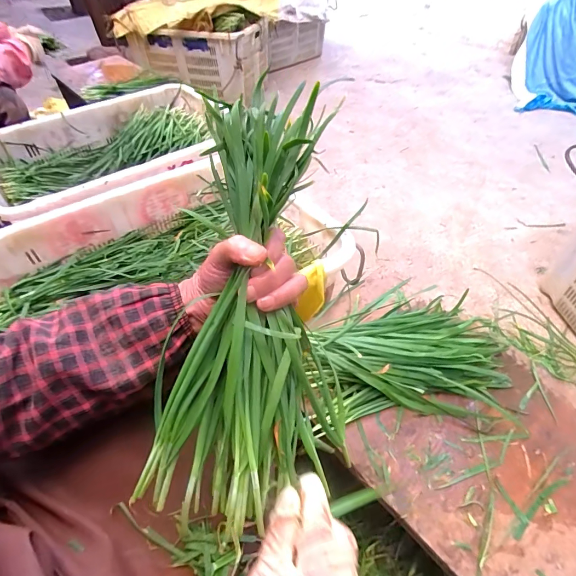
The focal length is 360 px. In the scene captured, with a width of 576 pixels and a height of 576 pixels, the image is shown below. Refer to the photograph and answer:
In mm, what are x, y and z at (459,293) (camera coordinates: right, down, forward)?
(524, 16, 1089)

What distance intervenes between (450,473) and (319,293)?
0.334m

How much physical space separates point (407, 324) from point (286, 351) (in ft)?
1.243

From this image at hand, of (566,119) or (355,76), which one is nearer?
(566,119)

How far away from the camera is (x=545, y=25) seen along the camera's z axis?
1895 mm

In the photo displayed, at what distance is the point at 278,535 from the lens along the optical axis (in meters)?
0.240

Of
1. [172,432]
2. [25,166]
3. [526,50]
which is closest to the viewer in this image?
[172,432]

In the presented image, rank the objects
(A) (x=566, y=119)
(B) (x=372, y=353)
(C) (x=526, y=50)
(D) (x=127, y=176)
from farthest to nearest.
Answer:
(C) (x=526, y=50), (A) (x=566, y=119), (D) (x=127, y=176), (B) (x=372, y=353)

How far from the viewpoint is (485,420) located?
1.751ft

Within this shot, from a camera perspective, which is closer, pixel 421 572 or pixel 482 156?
pixel 421 572

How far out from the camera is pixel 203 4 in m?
1.521

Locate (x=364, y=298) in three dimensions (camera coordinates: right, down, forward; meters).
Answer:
(0.150, 0.020, 0.702)

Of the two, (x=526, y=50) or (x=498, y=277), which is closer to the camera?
(x=498, y=277)

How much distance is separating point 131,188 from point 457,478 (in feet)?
2.746

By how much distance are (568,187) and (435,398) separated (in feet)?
4.500

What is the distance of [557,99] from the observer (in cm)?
188.9

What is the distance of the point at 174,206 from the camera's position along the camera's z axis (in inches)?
34.99

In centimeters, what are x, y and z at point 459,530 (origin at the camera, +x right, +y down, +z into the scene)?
(21.5, 30.5, 44.8)

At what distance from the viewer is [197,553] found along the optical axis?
372 millimetres

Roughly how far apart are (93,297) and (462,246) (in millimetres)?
1155

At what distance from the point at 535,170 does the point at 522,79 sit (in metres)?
0.973

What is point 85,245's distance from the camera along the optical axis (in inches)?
32.02

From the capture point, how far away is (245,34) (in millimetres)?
1677
